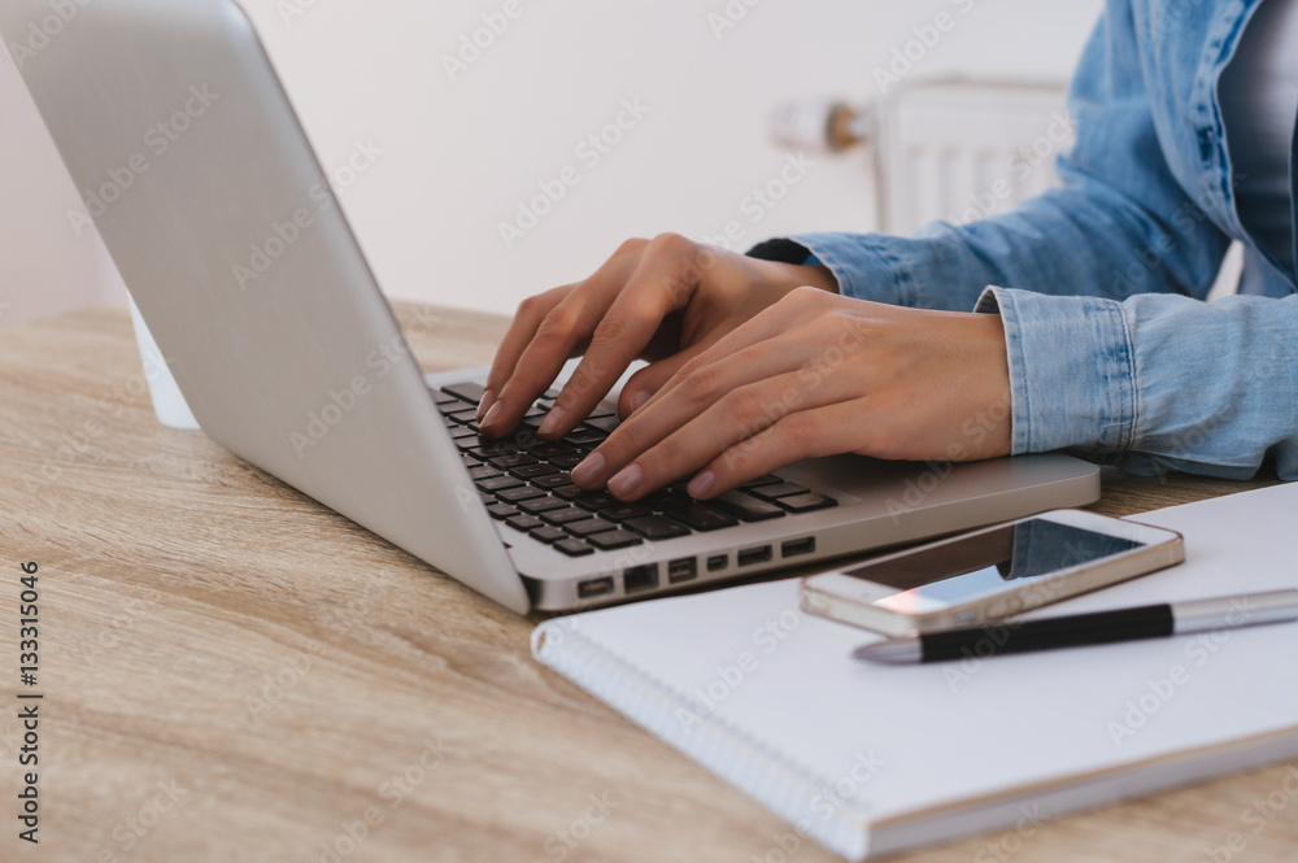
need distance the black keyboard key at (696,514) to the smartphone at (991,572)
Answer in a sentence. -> It's about 0.108 m.
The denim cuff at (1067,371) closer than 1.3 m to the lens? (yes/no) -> yes
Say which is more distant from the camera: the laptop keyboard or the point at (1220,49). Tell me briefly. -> The point at (1220,49).
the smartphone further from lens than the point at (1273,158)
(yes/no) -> no
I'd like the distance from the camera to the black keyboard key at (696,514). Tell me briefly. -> Looks like 0.646 m.
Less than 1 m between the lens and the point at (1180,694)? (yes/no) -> yes
